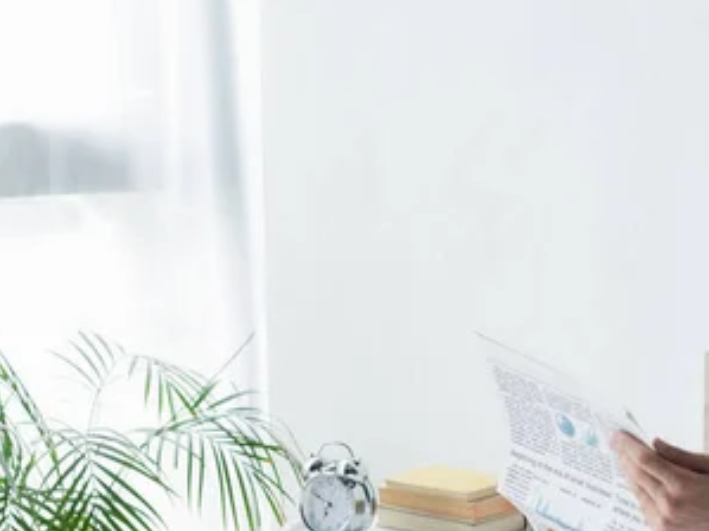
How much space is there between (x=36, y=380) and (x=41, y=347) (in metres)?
0.06

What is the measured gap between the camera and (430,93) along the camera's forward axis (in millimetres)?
2771

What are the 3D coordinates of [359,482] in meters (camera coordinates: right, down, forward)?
(0.01, 0.31, 2.53)

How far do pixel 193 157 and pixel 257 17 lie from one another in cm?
29

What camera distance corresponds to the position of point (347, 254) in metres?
3.01

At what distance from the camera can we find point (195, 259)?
11.3 feet

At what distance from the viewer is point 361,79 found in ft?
9.61

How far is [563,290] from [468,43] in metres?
0.41

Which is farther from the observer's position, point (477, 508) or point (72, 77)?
point (72, 77)

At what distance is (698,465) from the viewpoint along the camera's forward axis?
5.36 feet

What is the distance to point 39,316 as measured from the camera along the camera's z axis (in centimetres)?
327

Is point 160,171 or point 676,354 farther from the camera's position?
point 160,171

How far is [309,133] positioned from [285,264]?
252mm

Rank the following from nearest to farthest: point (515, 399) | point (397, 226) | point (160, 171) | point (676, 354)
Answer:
point (515, 399) < point (676, 354) < point (397, 226) < point (160, 171)

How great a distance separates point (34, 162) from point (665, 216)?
134 cm

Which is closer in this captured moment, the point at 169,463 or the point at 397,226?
the point at 397,226

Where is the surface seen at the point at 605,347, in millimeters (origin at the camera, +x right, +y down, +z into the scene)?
(352, 115, 2498)

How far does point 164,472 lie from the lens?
3.29 meters

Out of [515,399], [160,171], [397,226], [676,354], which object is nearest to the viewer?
[515,399]

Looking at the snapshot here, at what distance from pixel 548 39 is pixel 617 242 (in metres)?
0.31

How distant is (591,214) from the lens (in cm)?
249

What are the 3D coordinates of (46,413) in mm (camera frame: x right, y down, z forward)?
(-557, 269, 3293)

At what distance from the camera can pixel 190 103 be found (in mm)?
3406
